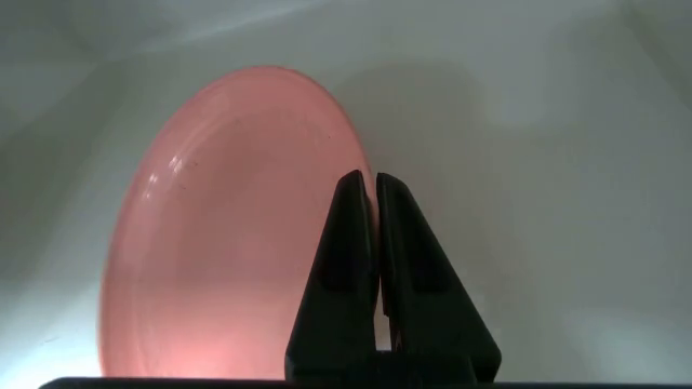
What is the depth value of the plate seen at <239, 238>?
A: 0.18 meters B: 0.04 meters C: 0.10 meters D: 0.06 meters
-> A
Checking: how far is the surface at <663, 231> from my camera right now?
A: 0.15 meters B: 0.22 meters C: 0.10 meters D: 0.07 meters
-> A
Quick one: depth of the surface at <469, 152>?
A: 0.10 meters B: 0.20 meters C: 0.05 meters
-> B
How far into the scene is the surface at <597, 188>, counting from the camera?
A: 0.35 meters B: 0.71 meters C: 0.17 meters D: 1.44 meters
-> C
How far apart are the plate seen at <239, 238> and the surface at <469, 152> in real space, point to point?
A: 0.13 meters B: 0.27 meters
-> A
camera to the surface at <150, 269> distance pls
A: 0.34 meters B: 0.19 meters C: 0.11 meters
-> B
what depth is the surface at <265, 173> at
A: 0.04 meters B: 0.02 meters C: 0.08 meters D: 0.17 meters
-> D
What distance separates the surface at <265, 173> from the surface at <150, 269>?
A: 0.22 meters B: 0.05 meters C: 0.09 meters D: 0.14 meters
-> C
